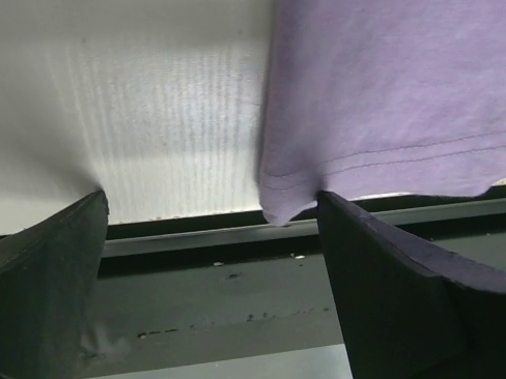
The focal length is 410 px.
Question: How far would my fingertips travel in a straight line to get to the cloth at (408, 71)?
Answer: 0.078 metres

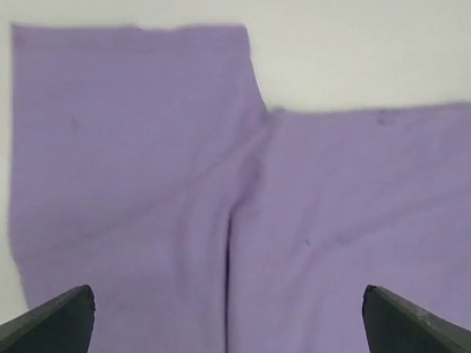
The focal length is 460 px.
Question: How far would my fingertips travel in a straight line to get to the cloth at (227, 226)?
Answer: 0.212 metres

